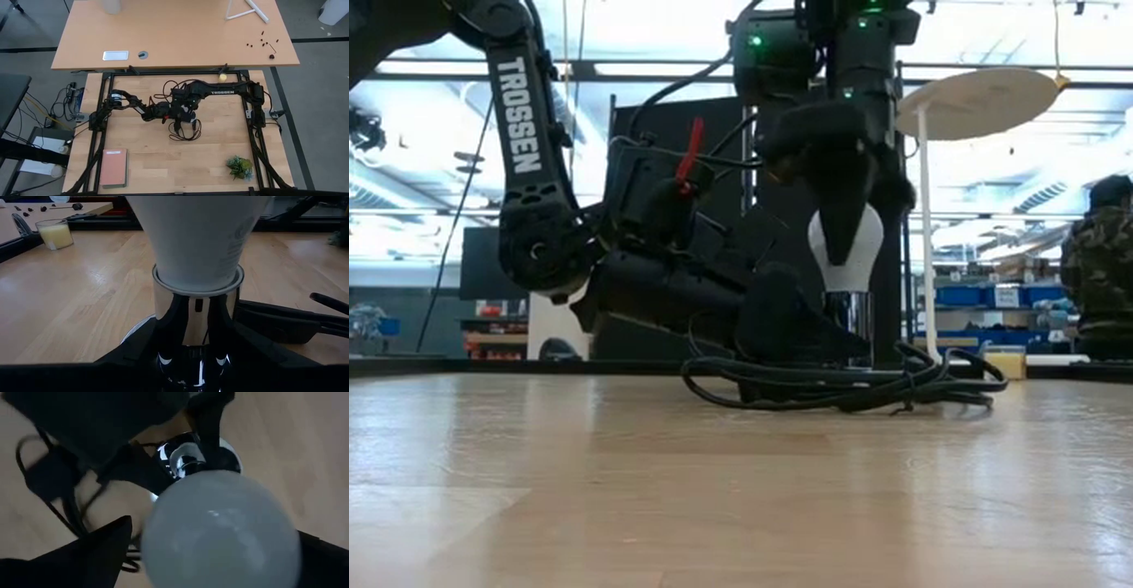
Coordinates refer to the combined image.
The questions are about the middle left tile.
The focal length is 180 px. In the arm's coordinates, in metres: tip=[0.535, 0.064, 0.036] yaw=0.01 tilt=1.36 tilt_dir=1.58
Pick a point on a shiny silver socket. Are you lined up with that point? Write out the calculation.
Shiny silver socket: pixel (196, 312)
Spot straight below the gripper: (190, 365)
Offset right in the picture ≈ -0.001 m
Offset up in the picture ≈ -0.023 m, after correcting for the viewing angle (in raw pixels, the point is above the landing spot)
Picture right, in the arm's axes = (cos(yaw), sin(yaw)) = (cos(0.01), sin(0.01)) = (1.000, 0.010)
Picture up, in the arm's axes = (-sin(yaw), cos(yaw)) = (-0.010, 1.000)
Move = offset right × picture right + offset up × picture up = -0.001 × (1.000, 0.010) + (-0.023) × (-0.010, 1.000) = (-0.001, -0.023) m
New position = tip + move = (0.535, 0.064) + (-0.001, -0.023) = (0.534, 0.041) m
Length of the move = √((-0.001)² + (-0.023)²) = 0.023 m
Lined up (within 0.02 m)? 0.023 ≥ 0.02, so no
